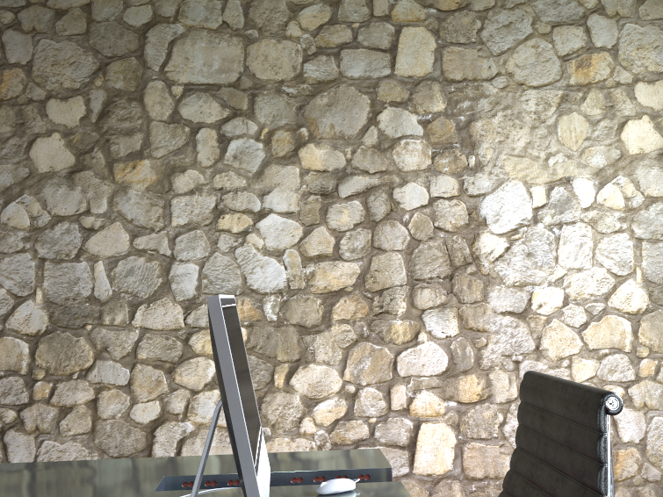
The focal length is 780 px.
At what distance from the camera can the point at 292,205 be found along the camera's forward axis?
326cm

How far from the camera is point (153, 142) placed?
3236 mm

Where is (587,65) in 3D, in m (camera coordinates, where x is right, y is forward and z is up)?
(1.10, 3.38, 0.79)

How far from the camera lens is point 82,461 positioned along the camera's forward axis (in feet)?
7.68

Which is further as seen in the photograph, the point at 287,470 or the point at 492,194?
the point at 492,194

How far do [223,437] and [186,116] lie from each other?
1.35 m

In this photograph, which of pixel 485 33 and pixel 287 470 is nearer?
pixel 287 470

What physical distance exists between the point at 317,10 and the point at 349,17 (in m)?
0.14

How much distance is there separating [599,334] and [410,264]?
841mm

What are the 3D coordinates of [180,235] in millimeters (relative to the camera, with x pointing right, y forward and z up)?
(-630, 3219, 53)

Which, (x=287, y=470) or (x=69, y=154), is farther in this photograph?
(x=69, y=154)

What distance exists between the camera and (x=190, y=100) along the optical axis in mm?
3256

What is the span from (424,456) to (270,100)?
1.61 metres

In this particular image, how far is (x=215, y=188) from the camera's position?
3.25m

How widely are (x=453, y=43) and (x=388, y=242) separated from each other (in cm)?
91

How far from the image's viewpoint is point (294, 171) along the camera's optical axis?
3.26 metres

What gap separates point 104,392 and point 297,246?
0.99 metres

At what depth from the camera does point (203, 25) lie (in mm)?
3280

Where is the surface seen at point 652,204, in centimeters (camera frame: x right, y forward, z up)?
(136, 336, 19)

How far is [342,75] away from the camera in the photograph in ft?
10.9

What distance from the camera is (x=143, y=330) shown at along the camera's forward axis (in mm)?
3190
